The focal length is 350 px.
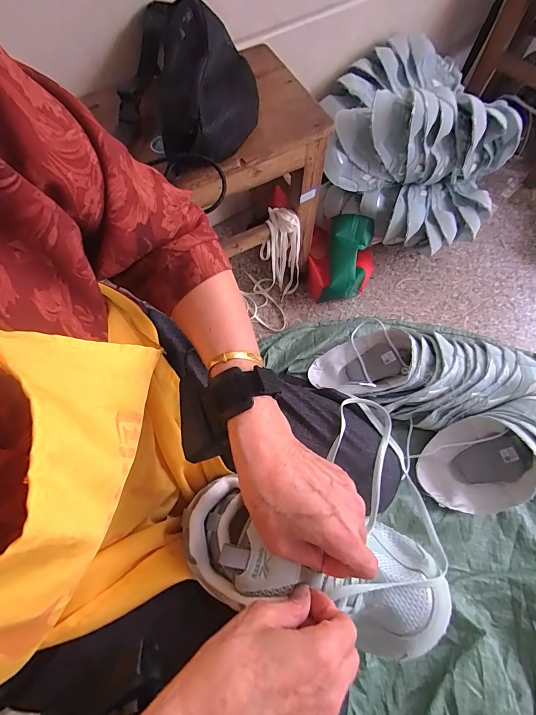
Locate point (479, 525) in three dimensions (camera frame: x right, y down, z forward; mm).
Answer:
(408, 323, 676)

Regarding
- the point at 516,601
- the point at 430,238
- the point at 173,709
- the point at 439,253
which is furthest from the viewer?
the point at 439,253

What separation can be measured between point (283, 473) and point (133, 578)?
0.18 metres

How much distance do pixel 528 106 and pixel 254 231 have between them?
0.92 m

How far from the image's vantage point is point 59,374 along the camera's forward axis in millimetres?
215

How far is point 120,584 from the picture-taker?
312 millimetres

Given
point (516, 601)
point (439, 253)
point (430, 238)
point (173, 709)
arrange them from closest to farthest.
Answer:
point (173, 709)
point (516, 601)
point (430, 238)
point (439, 253)

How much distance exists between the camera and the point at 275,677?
0.21 m

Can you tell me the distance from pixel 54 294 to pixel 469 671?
2.552 ft

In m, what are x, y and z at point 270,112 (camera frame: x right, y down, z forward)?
(0.005, -0.352, 0.496)

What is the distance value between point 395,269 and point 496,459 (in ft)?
1.61

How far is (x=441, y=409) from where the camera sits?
67.5cm

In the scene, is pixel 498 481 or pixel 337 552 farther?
pixel 498 481

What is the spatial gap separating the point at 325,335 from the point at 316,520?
0.59 metres

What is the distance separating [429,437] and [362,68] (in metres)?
0.80

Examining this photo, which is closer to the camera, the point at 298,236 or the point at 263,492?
the point at 263,492

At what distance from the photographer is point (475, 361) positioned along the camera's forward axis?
2.179 ft

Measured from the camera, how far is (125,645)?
0.964 feet

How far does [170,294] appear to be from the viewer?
0.924 ft

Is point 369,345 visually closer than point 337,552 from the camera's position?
No

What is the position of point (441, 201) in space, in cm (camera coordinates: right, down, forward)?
(40.4, -36.3, 79.6)

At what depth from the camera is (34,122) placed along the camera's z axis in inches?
7.06

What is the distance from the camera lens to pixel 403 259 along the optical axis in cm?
90.4
